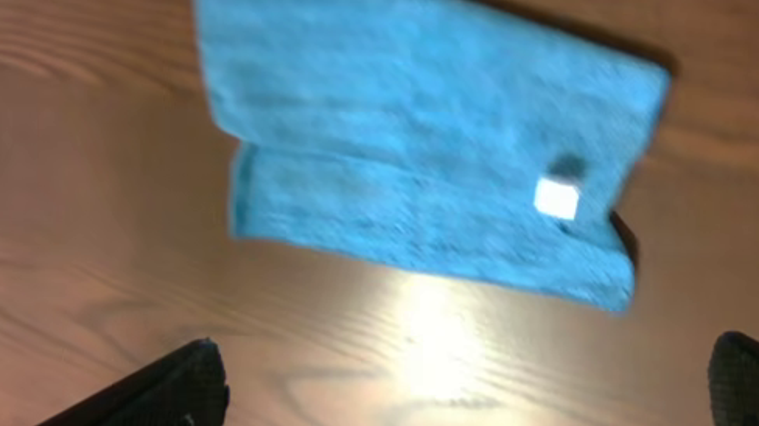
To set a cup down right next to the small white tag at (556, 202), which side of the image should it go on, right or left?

right

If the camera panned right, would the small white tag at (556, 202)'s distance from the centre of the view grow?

no

